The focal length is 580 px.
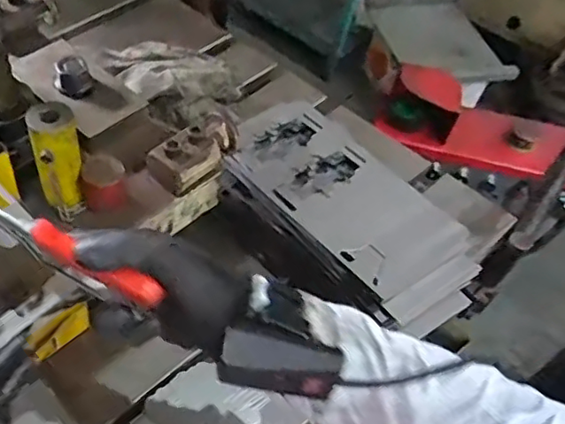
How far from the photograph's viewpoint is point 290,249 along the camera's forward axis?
0.673 m

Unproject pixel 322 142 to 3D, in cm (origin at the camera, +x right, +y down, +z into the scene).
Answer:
(4.3, -8.0, 73.0)

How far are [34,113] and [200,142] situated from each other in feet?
0.521

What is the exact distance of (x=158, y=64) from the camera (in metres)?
0.805

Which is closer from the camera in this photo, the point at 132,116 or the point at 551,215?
the point at 132,116

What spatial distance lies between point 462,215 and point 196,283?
0.546m

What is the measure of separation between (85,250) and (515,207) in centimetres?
120.1

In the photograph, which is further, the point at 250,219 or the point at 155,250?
the point at 250,219

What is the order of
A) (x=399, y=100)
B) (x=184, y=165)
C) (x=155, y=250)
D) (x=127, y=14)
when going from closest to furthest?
1. (x=155, y=250)
2. (x=184, y=165)
3. (x=127, y=14)
4. (x=399, y=100)

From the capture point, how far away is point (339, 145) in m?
0.723

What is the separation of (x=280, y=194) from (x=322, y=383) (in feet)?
1.108

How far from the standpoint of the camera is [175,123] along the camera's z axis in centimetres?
82.6

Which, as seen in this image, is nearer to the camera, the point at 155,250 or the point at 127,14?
the point at 155,250

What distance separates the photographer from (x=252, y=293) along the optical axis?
1.196 ft

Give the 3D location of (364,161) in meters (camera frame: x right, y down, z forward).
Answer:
(0.088, -0.055, 0.702)

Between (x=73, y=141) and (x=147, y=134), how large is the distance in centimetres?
14.5

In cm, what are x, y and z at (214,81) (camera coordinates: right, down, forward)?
(-9.7, -17.6, 81.7)

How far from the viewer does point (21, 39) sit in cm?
69.7

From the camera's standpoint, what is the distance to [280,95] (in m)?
0.906

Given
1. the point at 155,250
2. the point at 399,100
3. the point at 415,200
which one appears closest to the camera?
the point at 155,250

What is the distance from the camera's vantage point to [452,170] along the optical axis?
4.349 ft

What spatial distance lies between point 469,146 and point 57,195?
3.261ft

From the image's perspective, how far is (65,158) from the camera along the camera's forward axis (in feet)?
1.612
